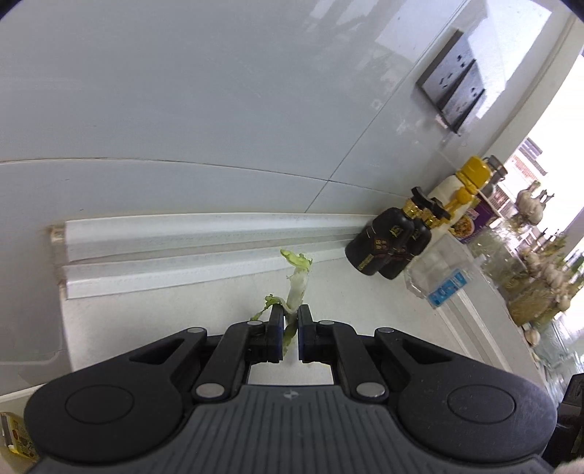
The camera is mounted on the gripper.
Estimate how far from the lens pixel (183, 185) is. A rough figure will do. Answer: 188 millimetres.
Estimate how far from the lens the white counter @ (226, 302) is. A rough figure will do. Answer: 248 millimetres.
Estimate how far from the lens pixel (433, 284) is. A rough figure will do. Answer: 454 millimetres.
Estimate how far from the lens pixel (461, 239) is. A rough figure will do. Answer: 467 millimetres.
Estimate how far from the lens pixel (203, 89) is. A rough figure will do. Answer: 137 millimetres.
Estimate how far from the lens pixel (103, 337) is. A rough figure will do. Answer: 162 millimetres.
